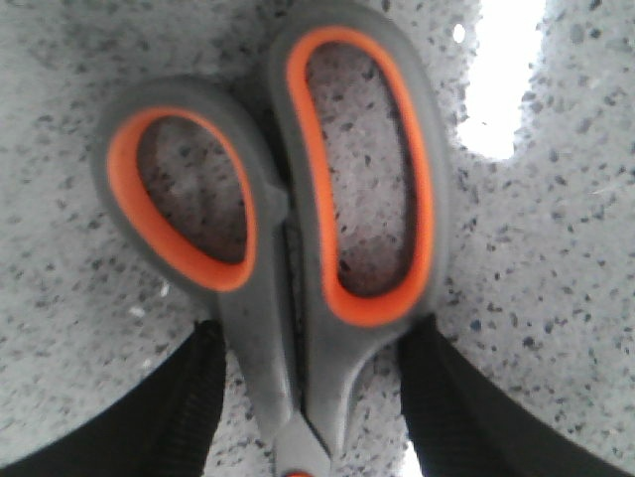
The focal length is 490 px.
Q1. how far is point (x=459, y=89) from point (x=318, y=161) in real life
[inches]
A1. roughly 1.3 in

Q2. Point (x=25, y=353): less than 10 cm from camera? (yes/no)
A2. No.

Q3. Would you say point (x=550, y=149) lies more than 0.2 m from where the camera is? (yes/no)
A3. No.

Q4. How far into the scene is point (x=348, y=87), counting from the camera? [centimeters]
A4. The camera is 10.3 cm from point (x=348, y=87).

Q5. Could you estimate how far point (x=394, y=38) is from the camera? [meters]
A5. It's 0.092 m away.

